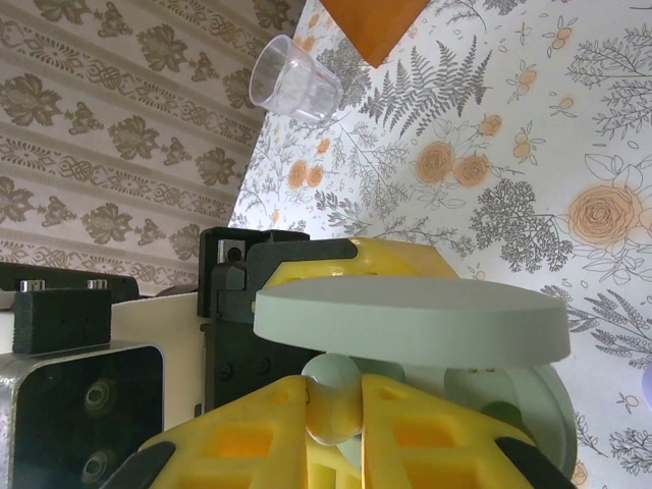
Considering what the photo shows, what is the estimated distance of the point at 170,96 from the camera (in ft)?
2.036

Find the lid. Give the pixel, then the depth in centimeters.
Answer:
[408,321], 5.6 centimeters

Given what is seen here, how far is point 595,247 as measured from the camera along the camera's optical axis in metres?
0.256

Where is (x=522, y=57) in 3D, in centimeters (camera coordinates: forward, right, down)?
(32.1, 15.8, -15.2)

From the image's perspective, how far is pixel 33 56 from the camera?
51.3cm

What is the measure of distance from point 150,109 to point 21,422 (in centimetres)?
61.6

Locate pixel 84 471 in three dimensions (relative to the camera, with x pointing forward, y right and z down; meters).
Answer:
(0.096, -0.060, 0.055)

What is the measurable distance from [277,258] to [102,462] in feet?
0.228

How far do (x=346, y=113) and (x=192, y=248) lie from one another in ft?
1.294

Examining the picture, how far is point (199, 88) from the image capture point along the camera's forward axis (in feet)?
2.105

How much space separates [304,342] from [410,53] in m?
0.425

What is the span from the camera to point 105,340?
0.374 feet

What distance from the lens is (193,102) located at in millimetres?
643

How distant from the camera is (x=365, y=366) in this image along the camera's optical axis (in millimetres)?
92

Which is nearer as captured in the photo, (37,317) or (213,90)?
(37,317)

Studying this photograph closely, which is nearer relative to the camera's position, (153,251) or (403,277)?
(403,277)

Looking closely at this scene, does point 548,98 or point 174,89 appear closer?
point 548,98

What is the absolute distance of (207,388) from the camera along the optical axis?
140 mm
